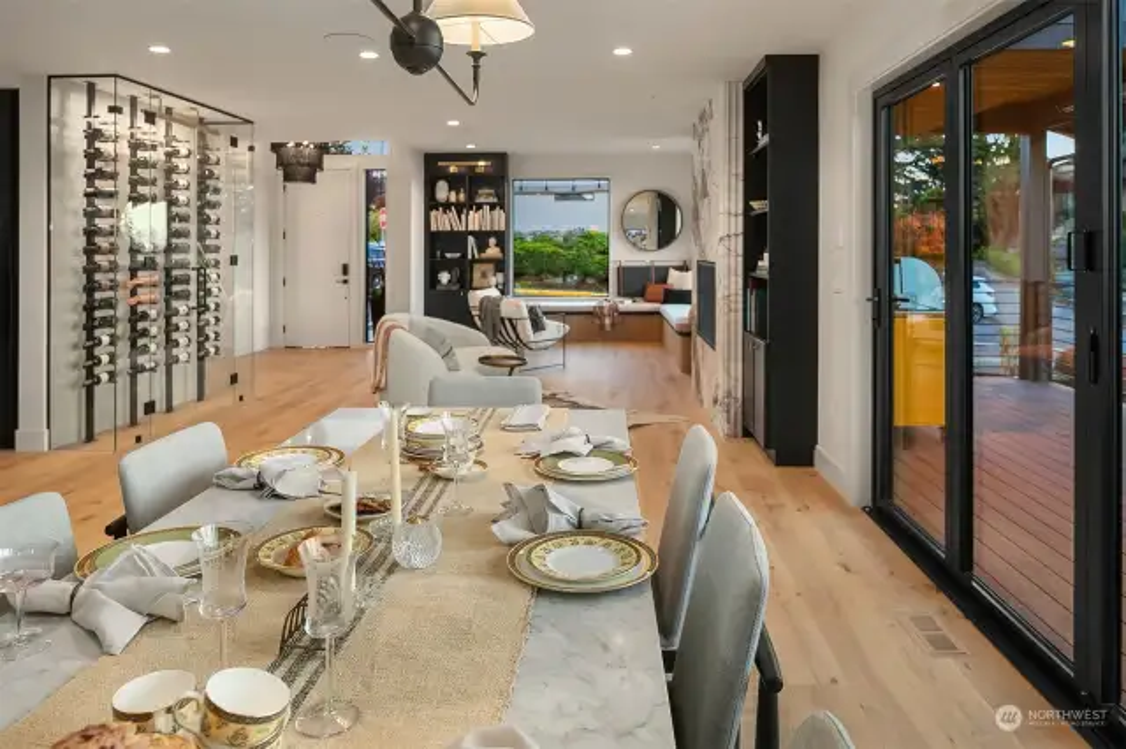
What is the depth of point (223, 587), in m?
1.102
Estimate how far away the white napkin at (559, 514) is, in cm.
164.4
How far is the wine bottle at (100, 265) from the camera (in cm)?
589.5
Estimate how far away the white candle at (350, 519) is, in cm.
120.2
